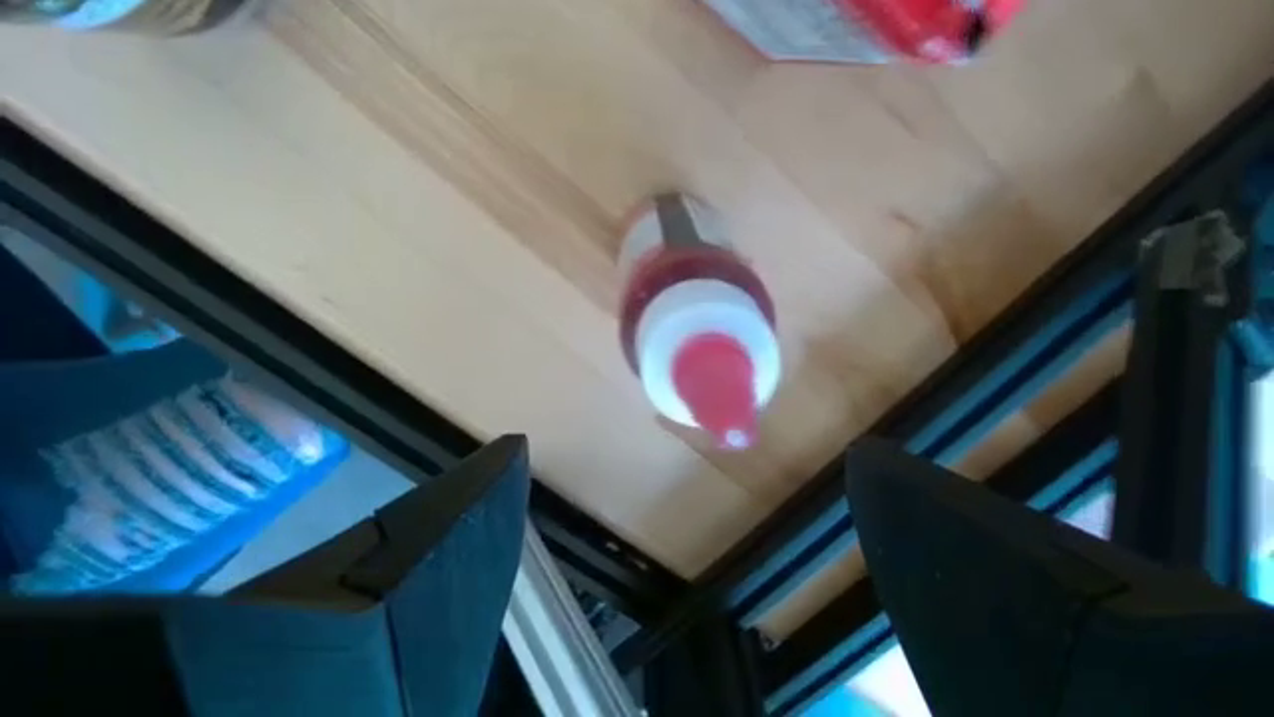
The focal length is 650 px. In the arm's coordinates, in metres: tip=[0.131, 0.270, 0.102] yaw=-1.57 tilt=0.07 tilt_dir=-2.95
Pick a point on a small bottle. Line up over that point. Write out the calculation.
Small bottle: pixel (697, 311)
Spot straight below the gripper: (690, 427)
Gap right in the picture ≈ 0.001 m
Gap up in the picture ≈ 0.020 m
Picture right, in the arm's axes = (cos(yaw), sin(yaw)) = (cos(-1.57), sin(-1.57)) = (0.001, -1.000)
Picture up, in the arm's axes = (-sin(yaw), cos(yaw)) = (1.000, 0.001)
Move = gap right × picture right + gap up × picture up = 0.001 × (0.001, -1.000) + 0.020 × (1.000, 0.001) = (0.020, -0.001) m
New position = tip + move = (0.131, 0.270) + (0.020, -0.001) = (0.151, 0.269) m
Length of the move = √(0.020² + (-0.001)²) = 0.02002 m
Already lined up (within 0.02 m)? 0.02002 ≥ 0.02, so no
